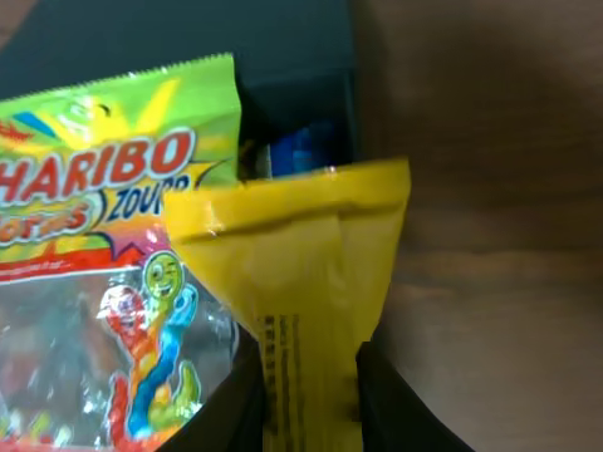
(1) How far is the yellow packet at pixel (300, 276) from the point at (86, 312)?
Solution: 4.5 inches
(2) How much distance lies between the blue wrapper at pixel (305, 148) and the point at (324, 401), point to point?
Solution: 5.7 inches
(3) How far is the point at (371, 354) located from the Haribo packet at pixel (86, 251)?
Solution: 5.1 inches
